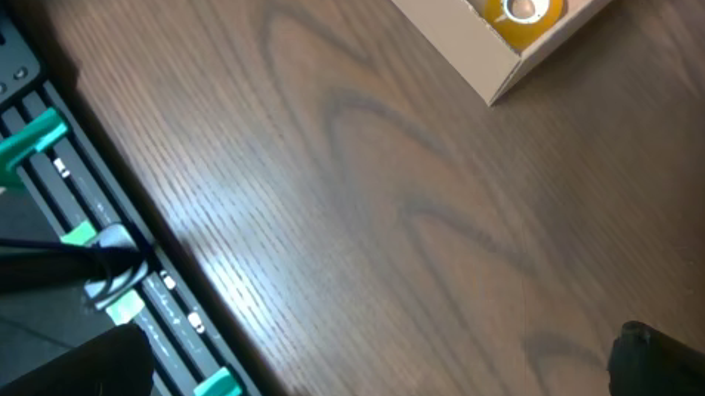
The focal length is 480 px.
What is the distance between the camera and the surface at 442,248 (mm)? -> 357
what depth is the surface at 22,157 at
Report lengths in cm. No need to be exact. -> 37
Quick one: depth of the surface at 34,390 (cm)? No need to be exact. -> 7
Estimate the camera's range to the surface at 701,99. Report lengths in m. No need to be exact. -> 0.35
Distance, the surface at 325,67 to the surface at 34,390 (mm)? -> 332
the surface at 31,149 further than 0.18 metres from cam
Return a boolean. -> true
